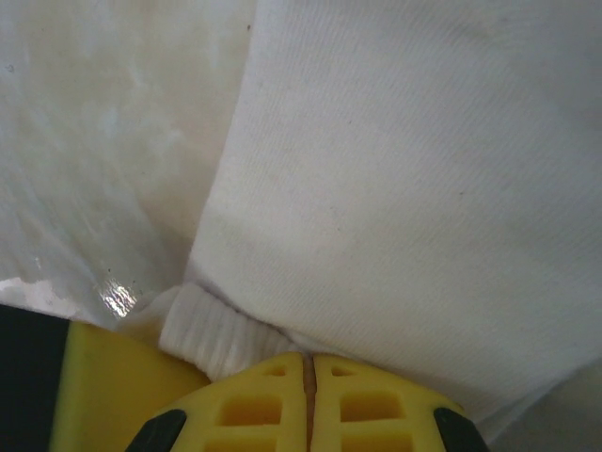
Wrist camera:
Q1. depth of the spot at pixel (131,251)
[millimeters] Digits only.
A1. 136

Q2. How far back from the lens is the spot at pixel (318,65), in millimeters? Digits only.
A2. 76

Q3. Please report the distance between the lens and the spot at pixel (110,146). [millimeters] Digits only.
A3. 126

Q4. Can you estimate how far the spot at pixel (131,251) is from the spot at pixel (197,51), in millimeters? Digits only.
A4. 77

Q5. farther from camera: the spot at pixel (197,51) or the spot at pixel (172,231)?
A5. spot at pixel (172,231)

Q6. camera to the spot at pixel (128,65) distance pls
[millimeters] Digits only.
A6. 111

